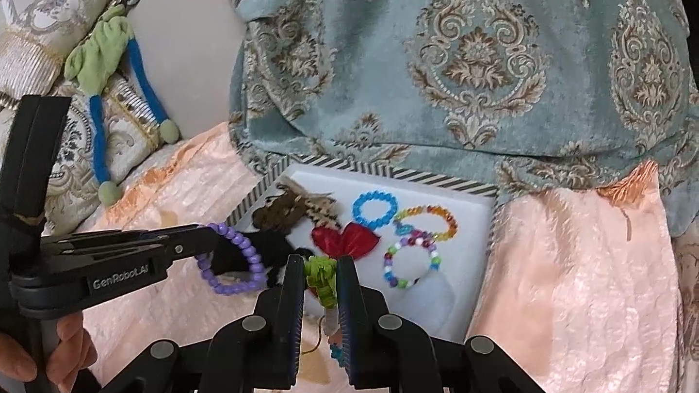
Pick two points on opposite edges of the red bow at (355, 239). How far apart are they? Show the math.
Real size ~ 7.5 cm
Edges: (315, 245), (379, 237)
Apparent size = sqrt((379 - 315)**2 + (245 - 237)**2) = 64 px
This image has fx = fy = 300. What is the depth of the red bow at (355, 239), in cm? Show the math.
Depth = focal length * real size / apparent size = 300 * 7.5 / 64 = 35.2 cm
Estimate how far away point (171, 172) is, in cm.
66.9
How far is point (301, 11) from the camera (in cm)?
45.8
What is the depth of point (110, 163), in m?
0.70
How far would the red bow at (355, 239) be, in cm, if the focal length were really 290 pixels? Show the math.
Depth = focal length * real size / apparent size = 290 * 7.5 / 64 = 34.0 cm
